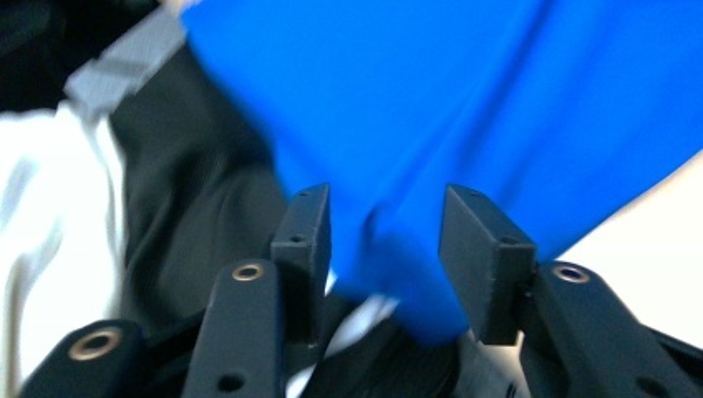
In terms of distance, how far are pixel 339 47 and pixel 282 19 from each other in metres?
0.06

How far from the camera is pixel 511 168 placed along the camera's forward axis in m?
0.19

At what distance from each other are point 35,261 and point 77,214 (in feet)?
0.14

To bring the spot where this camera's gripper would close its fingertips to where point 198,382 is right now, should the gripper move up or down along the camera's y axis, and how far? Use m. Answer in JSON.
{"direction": "down", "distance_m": 0.018}

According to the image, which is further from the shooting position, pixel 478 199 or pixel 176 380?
pixel 478 199

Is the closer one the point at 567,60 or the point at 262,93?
the point at 567,60

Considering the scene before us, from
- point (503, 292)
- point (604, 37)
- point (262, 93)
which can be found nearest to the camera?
point (503, 292)

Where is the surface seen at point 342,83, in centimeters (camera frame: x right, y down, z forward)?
(-0.6, -7.5, 23.4)

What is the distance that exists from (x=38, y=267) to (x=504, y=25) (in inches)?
14.32

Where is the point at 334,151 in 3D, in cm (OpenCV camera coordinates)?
(-1.1, -2.9, 22.7)

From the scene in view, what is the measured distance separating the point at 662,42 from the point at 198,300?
0.966ft

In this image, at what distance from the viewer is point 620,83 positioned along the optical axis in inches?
6.89

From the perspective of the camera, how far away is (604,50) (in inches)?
7.02

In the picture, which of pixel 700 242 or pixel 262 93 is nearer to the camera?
pixel 700 242

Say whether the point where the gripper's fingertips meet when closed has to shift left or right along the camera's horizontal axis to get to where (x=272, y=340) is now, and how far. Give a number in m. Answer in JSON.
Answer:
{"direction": "left", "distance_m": 0.021}

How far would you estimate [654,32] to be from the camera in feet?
0.56

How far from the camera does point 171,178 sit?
27.4 centimetres

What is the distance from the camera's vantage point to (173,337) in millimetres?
67

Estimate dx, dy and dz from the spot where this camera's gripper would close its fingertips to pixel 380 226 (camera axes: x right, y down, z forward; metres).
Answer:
(0.008, 0.009, 0.092)

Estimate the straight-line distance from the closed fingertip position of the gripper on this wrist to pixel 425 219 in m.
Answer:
0.09

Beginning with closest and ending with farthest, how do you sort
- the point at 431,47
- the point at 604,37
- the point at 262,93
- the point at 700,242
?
the point at 700,242, the point at 604,37, the point at 431,47, the point at 262,93

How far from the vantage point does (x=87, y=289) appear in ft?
0.85

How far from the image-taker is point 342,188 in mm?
219

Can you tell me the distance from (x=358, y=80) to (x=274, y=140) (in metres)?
0.07

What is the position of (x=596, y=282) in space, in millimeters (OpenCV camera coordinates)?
(46, 16, 67)

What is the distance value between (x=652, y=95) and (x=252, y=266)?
199mm

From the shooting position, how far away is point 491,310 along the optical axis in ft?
0.25
